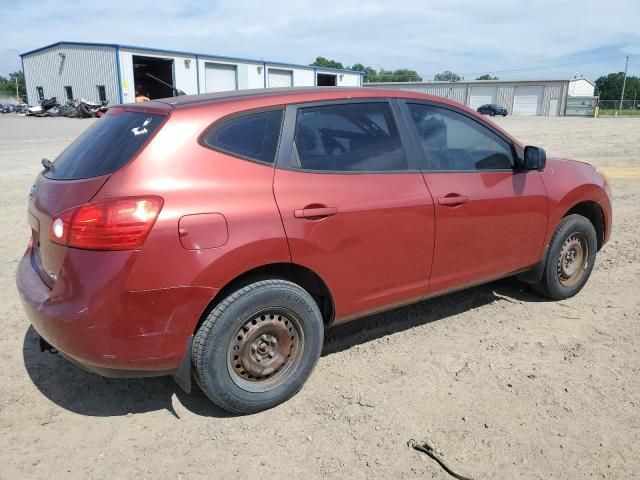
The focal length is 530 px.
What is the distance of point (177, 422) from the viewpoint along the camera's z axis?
295 centimetres

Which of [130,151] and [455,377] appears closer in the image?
[130,151]

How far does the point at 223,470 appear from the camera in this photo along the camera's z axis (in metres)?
2.57

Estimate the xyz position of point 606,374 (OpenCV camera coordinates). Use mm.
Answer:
(1840, 864, 3398)

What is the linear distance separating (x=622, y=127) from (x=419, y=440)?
34096mm

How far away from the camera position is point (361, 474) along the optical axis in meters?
2.55

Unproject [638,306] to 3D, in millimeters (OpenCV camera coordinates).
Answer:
(2666, 557, 4430)

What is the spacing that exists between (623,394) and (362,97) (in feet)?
7.92

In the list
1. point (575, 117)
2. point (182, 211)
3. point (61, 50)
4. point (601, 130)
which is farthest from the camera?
point (575, 117)

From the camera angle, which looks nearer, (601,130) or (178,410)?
(178,410)

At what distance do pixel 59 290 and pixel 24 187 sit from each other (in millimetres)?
7872

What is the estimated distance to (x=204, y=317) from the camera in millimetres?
2777

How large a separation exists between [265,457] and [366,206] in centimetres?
149

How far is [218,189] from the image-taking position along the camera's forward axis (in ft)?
8.85

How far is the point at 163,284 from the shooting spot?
8.31ft

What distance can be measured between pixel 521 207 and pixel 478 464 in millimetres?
2054

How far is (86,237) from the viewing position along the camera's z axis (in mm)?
2508

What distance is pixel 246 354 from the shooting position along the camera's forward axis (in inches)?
115

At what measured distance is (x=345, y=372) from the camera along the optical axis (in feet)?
11.3

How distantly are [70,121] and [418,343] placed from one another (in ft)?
117

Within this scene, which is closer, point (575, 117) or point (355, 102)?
point (355, 102)

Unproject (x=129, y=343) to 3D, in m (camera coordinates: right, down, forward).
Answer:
(-0.92, 0.50, 2.57)

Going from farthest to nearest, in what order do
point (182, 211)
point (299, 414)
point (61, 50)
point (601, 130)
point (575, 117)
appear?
point (575, 117) > point (61, 50) > point (601, 130) > point (299, 414) > point (182, 211)
